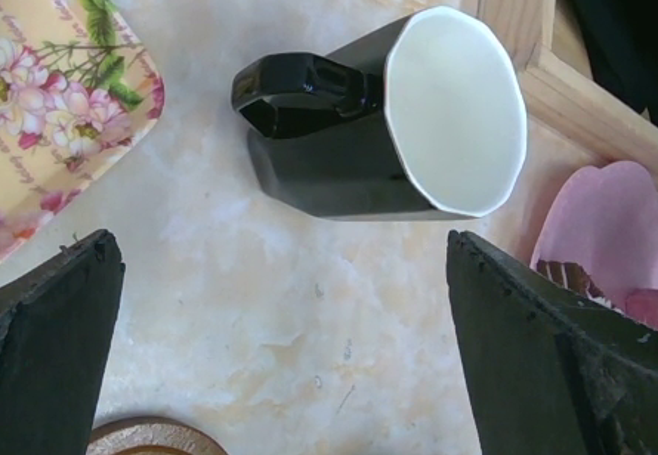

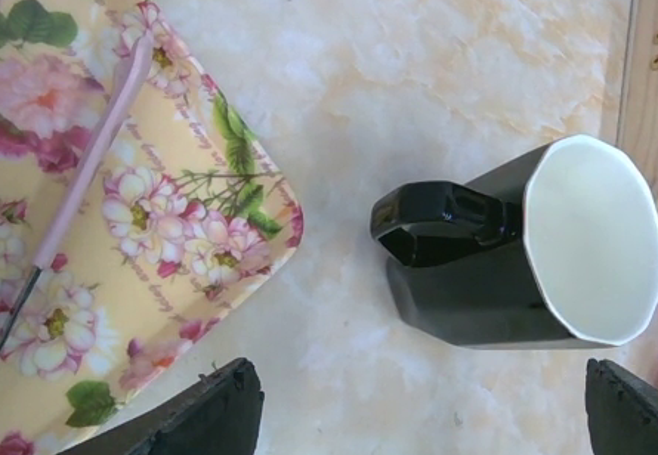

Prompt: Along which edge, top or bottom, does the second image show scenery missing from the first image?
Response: Top.

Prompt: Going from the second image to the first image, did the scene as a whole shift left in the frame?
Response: Yes.

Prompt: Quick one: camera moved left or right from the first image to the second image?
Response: Left.

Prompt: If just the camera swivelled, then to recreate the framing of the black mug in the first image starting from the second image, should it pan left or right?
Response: Right.

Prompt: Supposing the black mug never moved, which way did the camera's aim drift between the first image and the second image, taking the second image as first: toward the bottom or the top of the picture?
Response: The bottom.

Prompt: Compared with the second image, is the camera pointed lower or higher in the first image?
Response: Lower.

